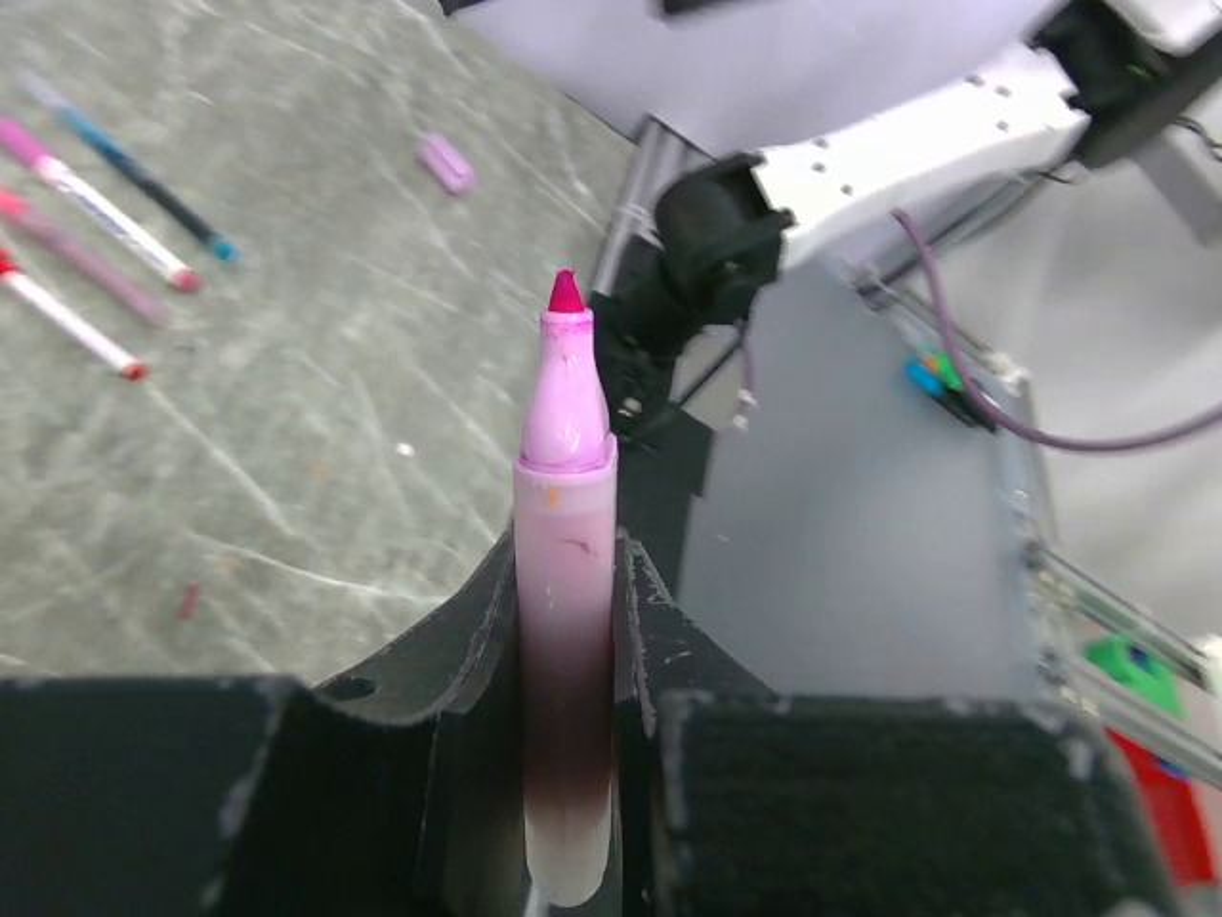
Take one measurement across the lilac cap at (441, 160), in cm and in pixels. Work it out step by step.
True span ≈ 5.0 cm
Edge pixels: (420, 139), (470, 189)
Span in pixels = √((470 − 420)² + (189 − 139)²) = 71 px
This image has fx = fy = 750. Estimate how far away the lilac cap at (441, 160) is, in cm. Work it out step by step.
Depth = focal length × true span ÷ span in pixels = 750 × 5.0 ÷ 71 = 52.8 cm
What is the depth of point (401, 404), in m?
0.440
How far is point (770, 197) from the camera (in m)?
0.453
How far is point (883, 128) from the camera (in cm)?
45.7
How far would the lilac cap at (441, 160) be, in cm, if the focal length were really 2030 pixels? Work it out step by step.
Depth = focal length × true span ÷ span in pixels = 2030 × 5.0 ÷ 71 = 143.0 cm
